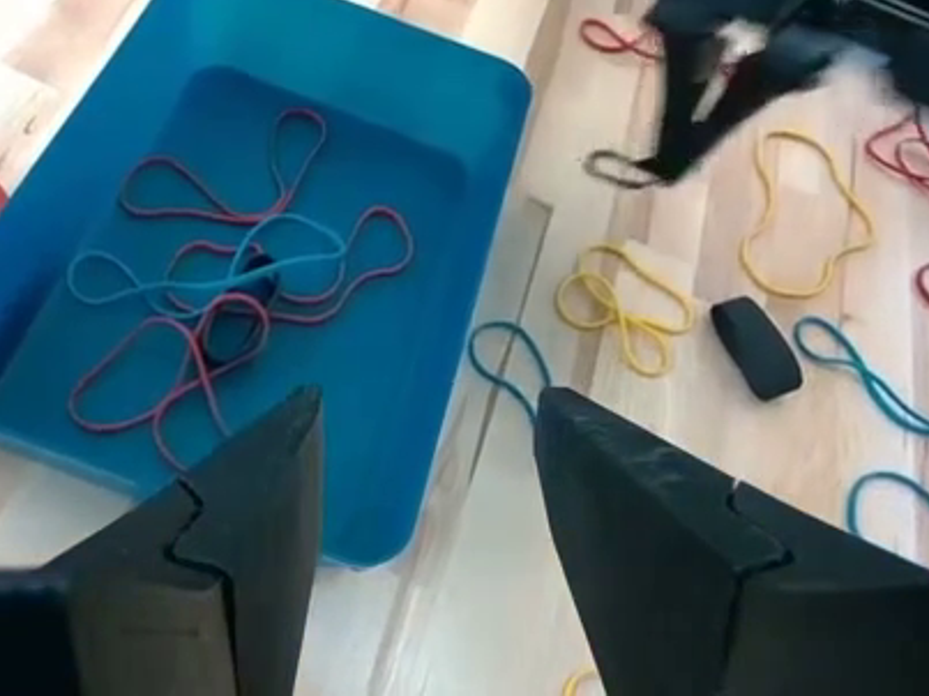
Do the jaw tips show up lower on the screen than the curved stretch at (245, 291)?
Yes.
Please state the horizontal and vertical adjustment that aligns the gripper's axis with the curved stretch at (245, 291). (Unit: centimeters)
The gripper should go 6.8 centimeters left and 6.6 centimeters down.
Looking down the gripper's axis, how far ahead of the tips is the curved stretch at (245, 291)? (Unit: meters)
About 0.234 meters.
